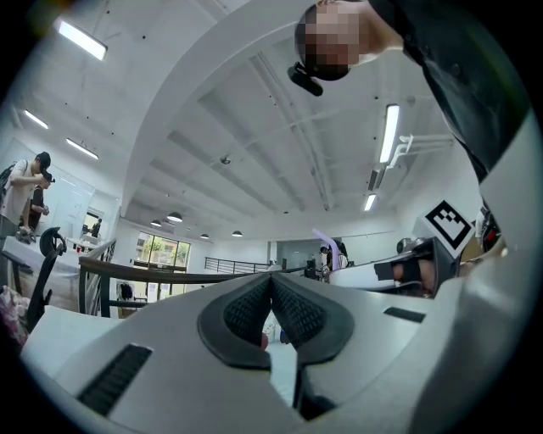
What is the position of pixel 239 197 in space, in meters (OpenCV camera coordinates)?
(-1.121, -0.588, 4.522)

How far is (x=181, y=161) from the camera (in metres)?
2.738

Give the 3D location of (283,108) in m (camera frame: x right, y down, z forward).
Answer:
(0.181, -1.466, 1.458)

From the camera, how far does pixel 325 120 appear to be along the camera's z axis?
1.670m

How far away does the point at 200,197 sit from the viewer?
14.035ft

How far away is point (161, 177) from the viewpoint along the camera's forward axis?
3.098 m

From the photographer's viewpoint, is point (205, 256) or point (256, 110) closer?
point (256, 110)

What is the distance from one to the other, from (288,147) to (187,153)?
7.466 ft

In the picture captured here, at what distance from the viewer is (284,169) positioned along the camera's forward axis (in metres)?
3.027

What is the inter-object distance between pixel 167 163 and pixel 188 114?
172.8 cm

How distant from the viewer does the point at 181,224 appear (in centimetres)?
513.2

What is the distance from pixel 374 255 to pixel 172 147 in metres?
6.684

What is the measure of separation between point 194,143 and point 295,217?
4.362 metres

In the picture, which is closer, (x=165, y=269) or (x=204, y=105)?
(x=204, y=105)

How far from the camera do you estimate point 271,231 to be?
18.287 ft

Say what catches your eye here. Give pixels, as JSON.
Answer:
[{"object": "straw", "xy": [328, 240]}]

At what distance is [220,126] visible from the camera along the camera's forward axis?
178.9 centimetres

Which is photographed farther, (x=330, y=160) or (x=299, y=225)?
(x=299, y=225)
